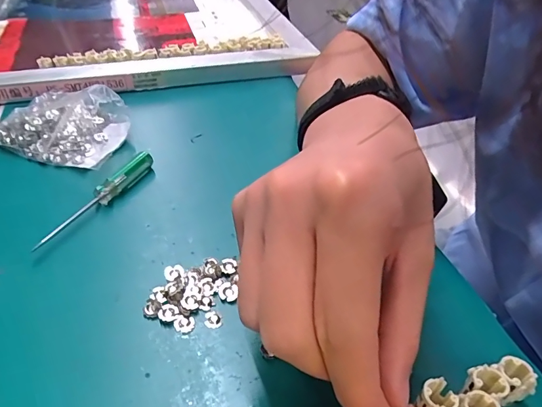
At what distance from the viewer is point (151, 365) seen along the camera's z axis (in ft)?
0.66

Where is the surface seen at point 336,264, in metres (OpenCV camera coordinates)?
(0.022, 0.021, 0.142)

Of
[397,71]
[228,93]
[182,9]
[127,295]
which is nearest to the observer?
[127,295]

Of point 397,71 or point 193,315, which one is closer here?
point 193,315

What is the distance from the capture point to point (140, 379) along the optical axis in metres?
0.20

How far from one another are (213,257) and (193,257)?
13mm

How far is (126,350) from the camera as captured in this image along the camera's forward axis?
207mm

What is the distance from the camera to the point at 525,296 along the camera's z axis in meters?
0.32

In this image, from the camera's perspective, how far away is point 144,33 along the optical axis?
0.55 m

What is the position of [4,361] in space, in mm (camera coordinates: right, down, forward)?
(-137, 81, 197)

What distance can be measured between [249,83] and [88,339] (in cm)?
32.8

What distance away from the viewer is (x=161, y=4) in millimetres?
656

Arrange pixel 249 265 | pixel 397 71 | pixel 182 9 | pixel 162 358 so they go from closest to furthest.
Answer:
pixel 249 265
pixel 162 358
pixel 397 71
pixel 182 9

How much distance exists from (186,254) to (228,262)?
0.097ft

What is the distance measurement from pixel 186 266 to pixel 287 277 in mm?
117

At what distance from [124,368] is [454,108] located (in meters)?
0.33

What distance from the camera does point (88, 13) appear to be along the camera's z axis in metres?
0.60

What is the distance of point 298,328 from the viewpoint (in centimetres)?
14.6

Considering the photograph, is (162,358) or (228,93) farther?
(228,93)

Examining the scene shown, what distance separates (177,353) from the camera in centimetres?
20.8

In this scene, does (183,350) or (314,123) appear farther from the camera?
(314,123)

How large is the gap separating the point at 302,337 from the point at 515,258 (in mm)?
254

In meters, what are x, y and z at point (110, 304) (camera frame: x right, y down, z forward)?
(-0.093, 0.058, 0.229)
